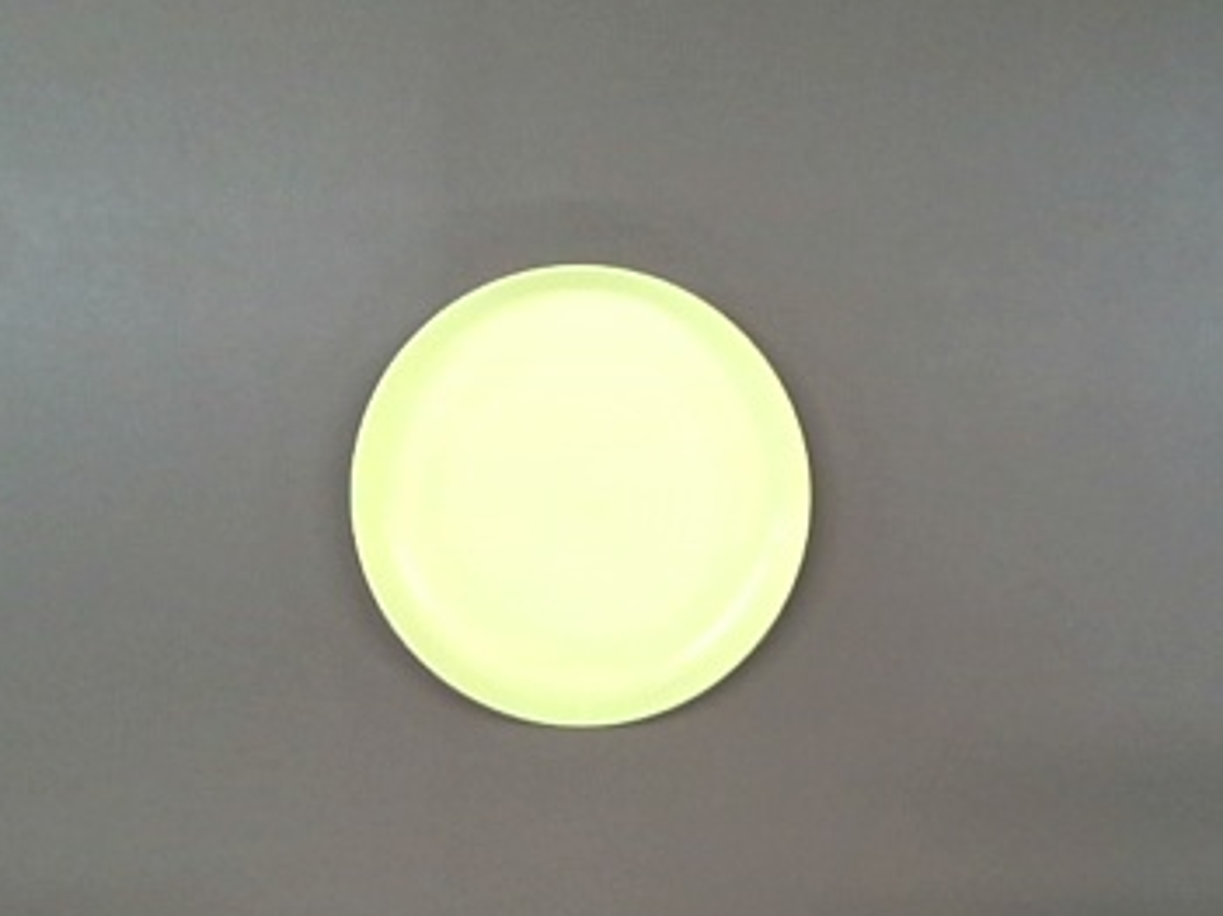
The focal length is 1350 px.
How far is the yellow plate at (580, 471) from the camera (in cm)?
54.4
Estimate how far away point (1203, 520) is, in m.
0.55
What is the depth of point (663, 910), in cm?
57.8
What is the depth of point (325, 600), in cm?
56.5
